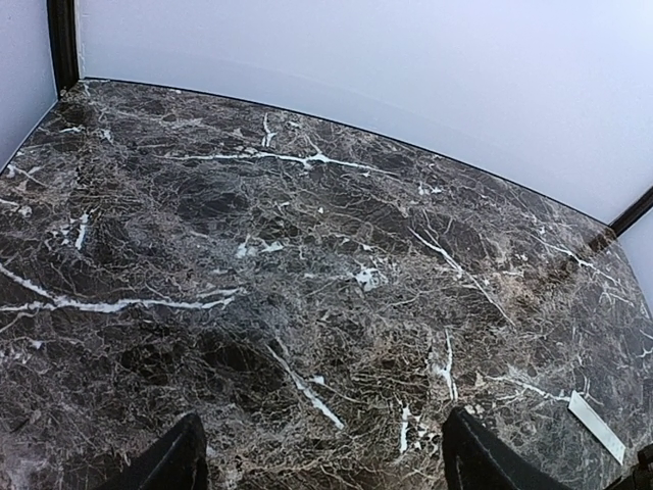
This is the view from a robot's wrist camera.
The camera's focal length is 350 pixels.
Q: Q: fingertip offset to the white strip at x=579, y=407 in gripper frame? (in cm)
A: 31 cm right; 21 cm down; 14 cm forward
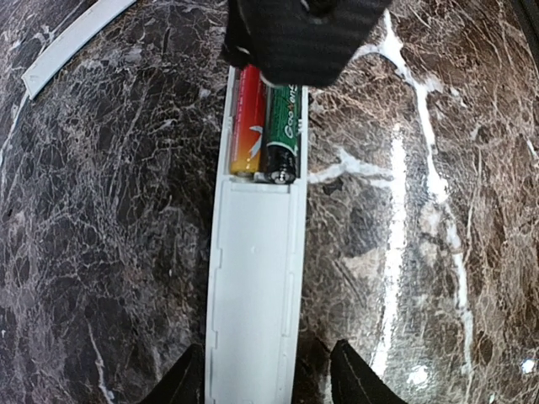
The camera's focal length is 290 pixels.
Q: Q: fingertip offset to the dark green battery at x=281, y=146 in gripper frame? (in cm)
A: 0 cm right; 7 cm up; 3 cm forward
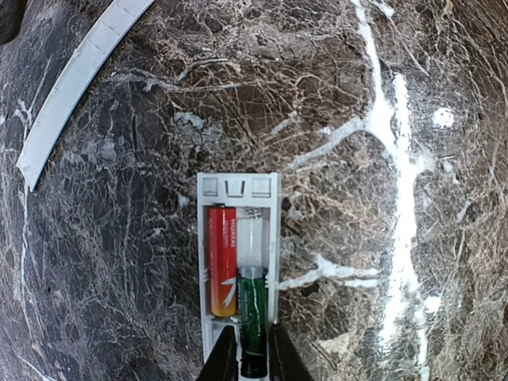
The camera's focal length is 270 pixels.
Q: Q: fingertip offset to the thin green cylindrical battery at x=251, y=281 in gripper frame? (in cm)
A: 0 cm left; 2 cm up; 1 cm forward
